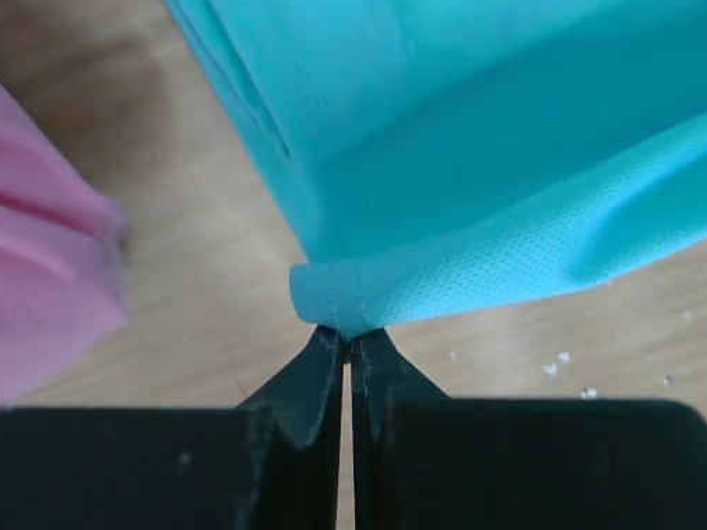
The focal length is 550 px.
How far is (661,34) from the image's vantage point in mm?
180

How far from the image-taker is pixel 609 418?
0.110 feet

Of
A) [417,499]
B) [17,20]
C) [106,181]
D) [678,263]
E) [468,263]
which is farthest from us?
[678,263]

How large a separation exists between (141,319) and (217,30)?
12.8 centimetres

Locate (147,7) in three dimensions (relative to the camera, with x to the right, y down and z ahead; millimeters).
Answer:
(-61, -76, 159)

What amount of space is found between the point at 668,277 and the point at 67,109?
266mm

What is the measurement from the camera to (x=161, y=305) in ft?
0.761

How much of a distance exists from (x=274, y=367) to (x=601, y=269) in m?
0.166

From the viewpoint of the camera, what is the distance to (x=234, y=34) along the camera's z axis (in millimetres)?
164

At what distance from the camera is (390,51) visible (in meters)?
0.174

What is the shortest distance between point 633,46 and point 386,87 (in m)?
0.086

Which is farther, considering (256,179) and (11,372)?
(256,179)

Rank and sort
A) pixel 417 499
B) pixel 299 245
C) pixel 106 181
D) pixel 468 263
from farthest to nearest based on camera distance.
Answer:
pixel 299 245 > pixel 106 181 > pixel 468 263 > pixel 417 499

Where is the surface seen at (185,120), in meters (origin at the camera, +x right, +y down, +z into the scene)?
(-0.056, -0.048, 0.182)

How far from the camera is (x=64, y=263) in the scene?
133 millimetres

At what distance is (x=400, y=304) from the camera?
13.0cm

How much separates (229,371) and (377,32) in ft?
0.551

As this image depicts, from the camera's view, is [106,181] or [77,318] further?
[106,181]

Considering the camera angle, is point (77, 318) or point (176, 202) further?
point (176, 202)

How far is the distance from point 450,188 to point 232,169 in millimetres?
77

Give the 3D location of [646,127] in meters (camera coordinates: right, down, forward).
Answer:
(0.097, -0.046, 0.178)

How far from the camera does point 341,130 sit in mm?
190

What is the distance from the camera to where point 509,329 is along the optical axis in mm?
270
